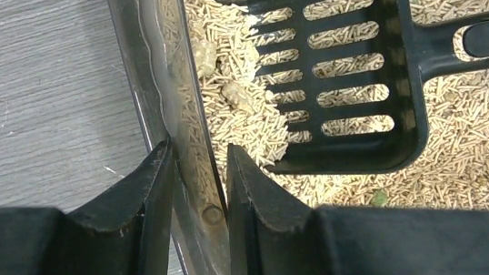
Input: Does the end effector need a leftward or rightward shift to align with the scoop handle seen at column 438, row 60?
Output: Right.
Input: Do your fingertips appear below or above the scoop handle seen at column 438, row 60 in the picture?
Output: Below.
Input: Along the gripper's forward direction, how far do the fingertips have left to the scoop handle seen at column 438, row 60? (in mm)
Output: About 27 mm.
